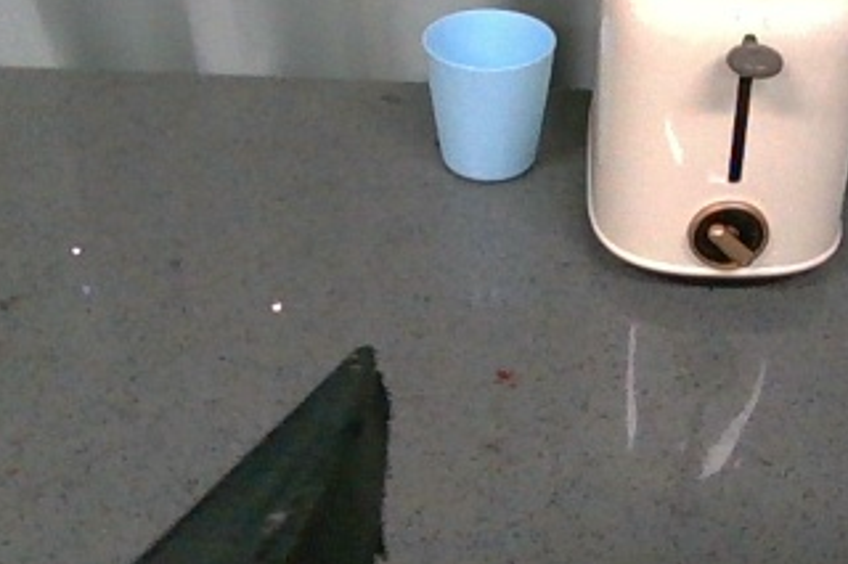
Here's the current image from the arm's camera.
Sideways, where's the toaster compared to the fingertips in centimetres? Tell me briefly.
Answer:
Roughly 6.3 centimetres to the right.
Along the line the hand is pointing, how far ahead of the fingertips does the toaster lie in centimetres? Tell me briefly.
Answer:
I'd say 34.4 centimetres.
